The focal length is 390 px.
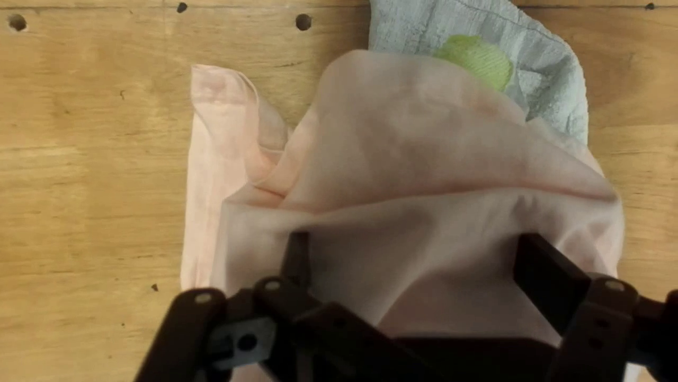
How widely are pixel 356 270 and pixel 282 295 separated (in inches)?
1.80

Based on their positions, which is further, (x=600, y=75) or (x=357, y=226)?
(x=600, y=75)

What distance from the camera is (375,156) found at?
16.1cm

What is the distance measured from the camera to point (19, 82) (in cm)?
22.0

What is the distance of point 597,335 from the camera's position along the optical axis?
0.087 metres

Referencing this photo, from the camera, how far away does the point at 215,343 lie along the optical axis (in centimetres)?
10.1

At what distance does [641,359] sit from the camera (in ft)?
0.374

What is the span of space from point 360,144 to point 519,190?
0.214 feet

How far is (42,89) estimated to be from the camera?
22.1cm

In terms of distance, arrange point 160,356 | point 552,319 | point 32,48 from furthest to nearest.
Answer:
point 32,48 > point 552,319 > point 160,356

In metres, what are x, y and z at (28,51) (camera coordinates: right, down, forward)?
(-0.177, -0.081, 0.220)

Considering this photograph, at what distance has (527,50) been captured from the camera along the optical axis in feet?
0.776

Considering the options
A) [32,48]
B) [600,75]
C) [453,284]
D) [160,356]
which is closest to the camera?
[160,356]

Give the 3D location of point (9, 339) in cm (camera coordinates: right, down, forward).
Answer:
(-19.0, 8.4, 22.3)

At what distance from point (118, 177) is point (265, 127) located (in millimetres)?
90

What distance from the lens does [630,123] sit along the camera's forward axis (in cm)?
25.3

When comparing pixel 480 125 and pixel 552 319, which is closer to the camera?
pixel 552 319

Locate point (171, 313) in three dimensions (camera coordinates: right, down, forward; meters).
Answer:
(-0.044, 0.031, 0.101)

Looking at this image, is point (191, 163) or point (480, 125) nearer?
point (480, 125)

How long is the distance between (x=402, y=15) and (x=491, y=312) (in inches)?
6.88

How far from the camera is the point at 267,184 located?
17.8 cm

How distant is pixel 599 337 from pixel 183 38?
0.240 metres

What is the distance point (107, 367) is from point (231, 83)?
0.183 meters
